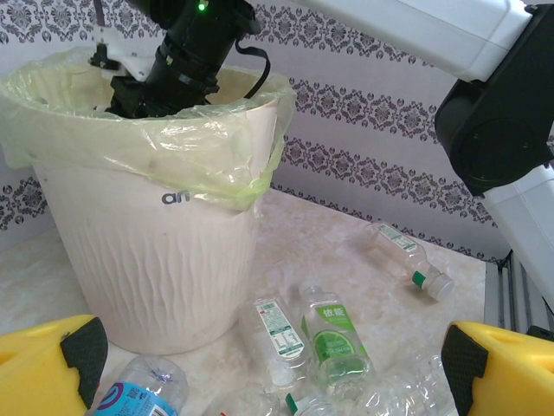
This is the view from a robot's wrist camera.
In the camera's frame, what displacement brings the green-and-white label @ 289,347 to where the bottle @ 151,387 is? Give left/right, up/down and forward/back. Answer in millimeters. 131 mm left / 15 mm down / 60 mm back
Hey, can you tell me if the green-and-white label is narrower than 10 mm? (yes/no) No
